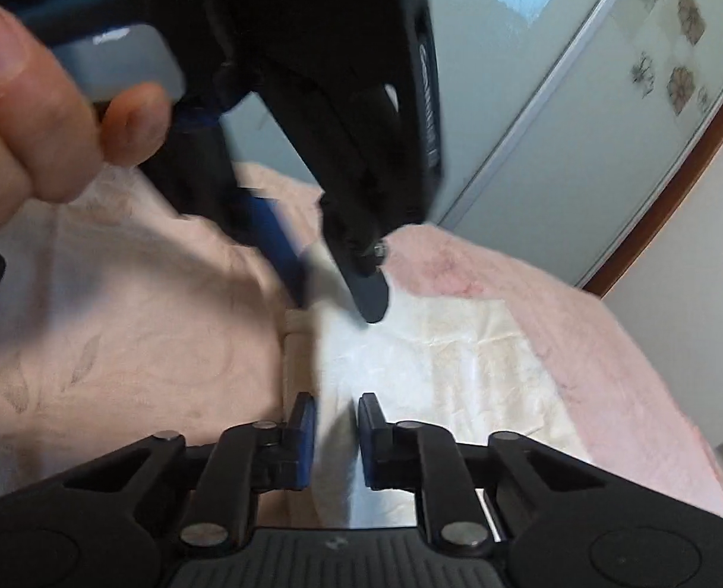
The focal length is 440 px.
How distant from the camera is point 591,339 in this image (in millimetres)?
515

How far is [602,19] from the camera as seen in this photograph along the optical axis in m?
0.80

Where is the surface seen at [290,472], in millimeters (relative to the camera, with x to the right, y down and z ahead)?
(-16, 40, 94)

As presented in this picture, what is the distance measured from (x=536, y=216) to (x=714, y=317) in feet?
2.29

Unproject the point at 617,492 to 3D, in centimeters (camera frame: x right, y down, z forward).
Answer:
(4.4, 3.3, 6.0)

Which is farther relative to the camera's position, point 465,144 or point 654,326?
point 654,326

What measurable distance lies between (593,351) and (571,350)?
0.237 feet

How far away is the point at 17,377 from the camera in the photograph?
12.9 centimetres

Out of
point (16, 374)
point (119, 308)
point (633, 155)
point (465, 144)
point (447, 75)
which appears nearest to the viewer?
point (16, 374)

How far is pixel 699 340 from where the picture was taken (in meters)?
1.12

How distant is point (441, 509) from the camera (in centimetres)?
6.4

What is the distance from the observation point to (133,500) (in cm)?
5.9

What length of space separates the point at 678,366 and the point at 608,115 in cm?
81.5

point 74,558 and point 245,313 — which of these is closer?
point 74,558

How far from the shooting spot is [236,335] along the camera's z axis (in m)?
0.21

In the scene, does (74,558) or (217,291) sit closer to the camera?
(74,558)

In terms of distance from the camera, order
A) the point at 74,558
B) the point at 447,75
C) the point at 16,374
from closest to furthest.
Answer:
the point at 74,558, the point at 16,374, the point at 447,75

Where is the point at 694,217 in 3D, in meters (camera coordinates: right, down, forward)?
(1.130, -0.263, 1.178)

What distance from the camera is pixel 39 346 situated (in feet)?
0.47

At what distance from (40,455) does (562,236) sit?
145.0 cm

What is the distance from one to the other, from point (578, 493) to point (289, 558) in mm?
47

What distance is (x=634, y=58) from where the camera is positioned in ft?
2.96

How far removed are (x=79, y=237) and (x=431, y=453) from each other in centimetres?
20.5
